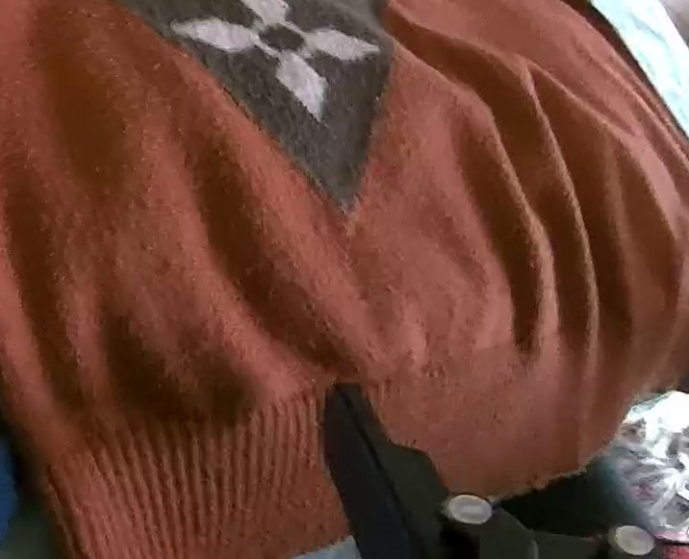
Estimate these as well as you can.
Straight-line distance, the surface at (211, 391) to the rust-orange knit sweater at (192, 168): 48 mm.
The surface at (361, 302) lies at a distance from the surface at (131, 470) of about 66 mm.
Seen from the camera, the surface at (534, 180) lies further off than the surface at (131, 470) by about 127 mm.
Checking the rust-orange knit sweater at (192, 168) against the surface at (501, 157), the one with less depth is the rust-orange knit sweater at (192, 168).
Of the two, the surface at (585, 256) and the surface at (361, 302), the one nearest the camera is the surface at (361, 302).
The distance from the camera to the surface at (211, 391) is 115 mm.
